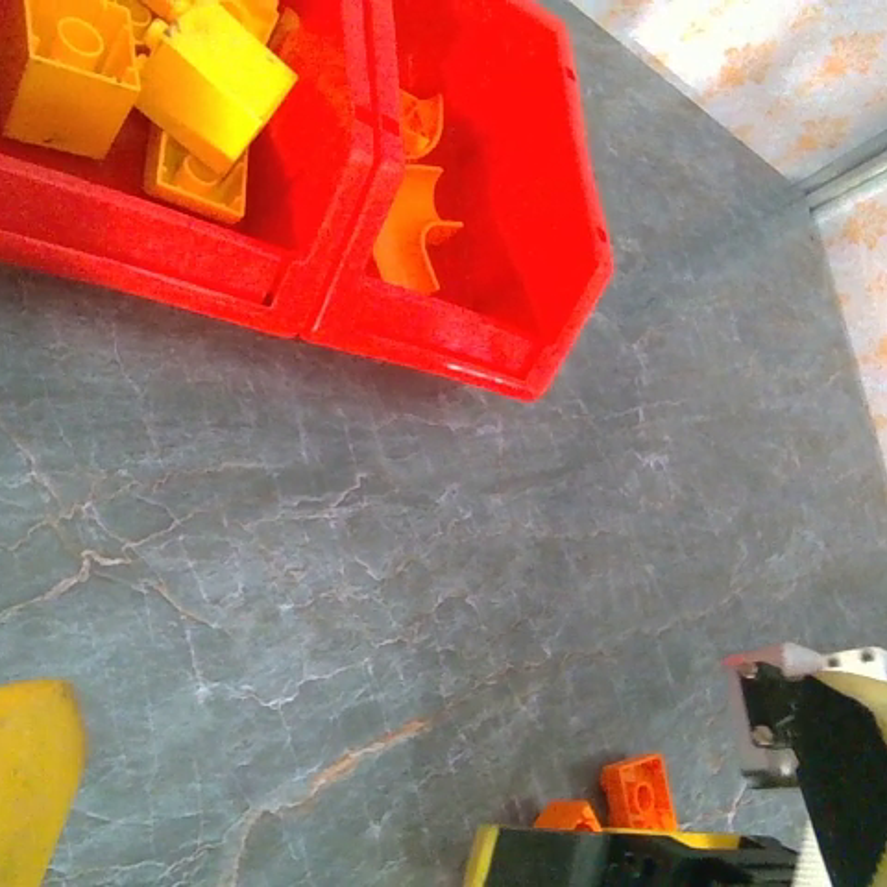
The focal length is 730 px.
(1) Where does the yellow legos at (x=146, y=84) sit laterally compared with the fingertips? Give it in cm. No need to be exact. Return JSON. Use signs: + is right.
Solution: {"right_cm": -9}
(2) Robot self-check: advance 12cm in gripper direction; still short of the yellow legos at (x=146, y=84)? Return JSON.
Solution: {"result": true}
